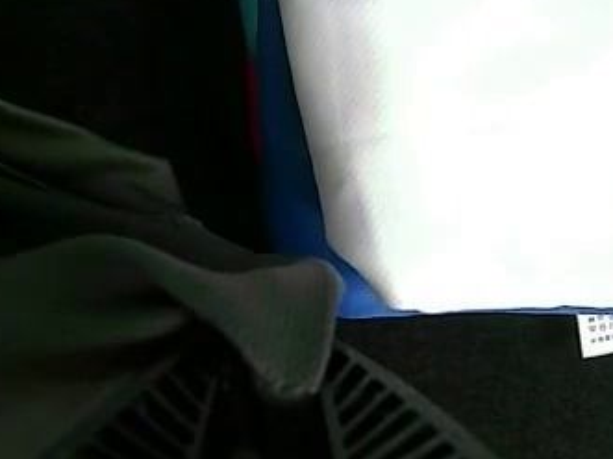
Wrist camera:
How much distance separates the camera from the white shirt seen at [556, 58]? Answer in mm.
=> Its depth is about 215 mm.
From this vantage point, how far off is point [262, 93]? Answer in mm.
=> 230 mm or so.
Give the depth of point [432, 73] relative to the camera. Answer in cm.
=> About 20.6 cm.
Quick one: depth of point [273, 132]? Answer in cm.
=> Its depth is about 22.5 cm.
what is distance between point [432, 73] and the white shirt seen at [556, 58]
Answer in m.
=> Around 0.034 m, point to point.
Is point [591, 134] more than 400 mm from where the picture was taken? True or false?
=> False.
